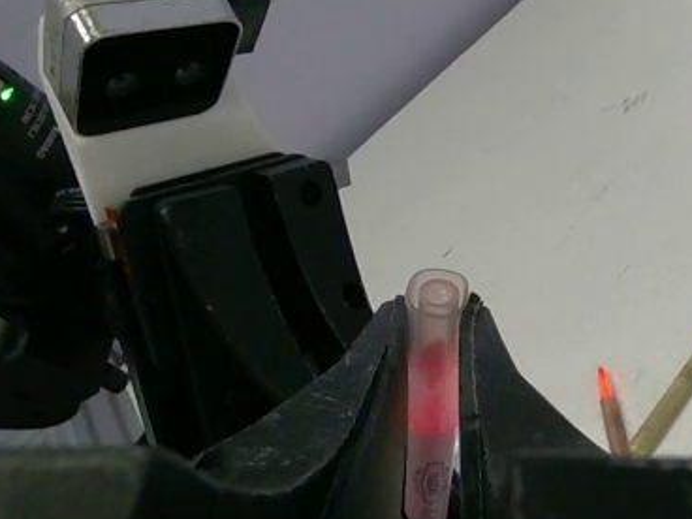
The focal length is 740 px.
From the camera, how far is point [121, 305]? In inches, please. approximately 8.7 inches
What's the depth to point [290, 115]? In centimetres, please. approximately 80.8 centimetres
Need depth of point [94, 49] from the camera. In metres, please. approximately 0.186 metres
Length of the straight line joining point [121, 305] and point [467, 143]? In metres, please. approximately 0.555 metres
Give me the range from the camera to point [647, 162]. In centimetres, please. approximately 58.3 centimetres
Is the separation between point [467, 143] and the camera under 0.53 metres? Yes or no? no
